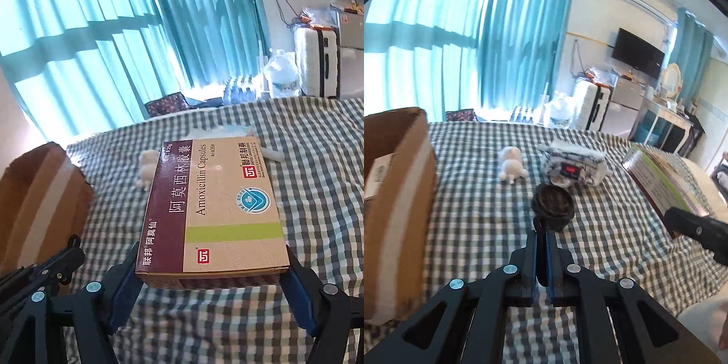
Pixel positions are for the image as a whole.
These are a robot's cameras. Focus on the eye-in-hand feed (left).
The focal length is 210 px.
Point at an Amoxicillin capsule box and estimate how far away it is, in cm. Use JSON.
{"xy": [213, 207], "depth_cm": 11.4}
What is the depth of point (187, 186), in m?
0.125
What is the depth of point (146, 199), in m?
0.348
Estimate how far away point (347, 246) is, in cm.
20.8
